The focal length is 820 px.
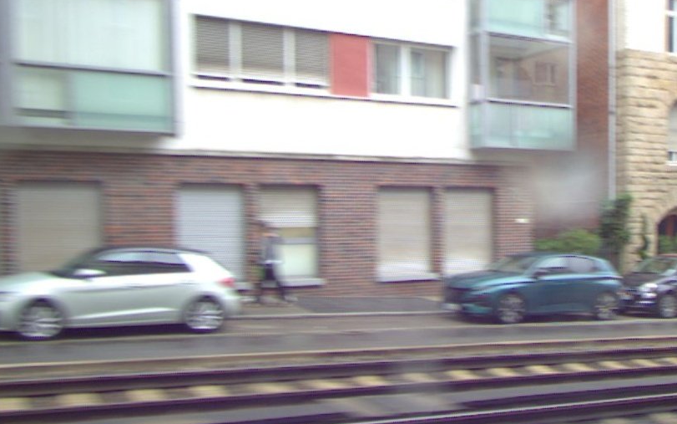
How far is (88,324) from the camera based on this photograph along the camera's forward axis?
43.0ft

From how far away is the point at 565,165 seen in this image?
1049 inches

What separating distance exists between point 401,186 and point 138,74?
7114 mm

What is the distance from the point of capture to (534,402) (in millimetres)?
7964

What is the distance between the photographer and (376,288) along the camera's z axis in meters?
20.6

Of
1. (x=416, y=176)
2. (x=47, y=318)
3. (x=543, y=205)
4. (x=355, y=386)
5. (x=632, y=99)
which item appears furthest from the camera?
(x=543, y=205)

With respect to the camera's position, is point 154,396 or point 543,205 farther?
point 543,205

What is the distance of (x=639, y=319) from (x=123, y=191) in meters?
11.8

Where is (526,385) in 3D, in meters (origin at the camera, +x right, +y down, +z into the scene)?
(2.08, 1.83, 8.82)

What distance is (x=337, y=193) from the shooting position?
66.2 ft

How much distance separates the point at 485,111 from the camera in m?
21.6

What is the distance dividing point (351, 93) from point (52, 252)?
7.78m

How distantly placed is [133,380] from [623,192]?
19151mm

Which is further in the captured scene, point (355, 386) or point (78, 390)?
point (355, 386)

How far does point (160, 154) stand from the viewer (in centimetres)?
1832

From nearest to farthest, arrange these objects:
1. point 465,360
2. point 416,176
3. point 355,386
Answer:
point 355,386
point 465,360
point 416,176

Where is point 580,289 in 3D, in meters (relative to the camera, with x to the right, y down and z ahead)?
(5.30, 1.61, 17.51)

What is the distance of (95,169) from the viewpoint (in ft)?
58.1

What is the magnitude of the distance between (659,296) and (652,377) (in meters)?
10.7

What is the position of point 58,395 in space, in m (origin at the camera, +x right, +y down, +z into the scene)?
(-2.78, 1.77, 8.37)

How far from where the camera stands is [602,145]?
25139 millimetres

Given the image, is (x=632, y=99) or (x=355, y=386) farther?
(x=632, y=99)

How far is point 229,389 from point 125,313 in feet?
16.0
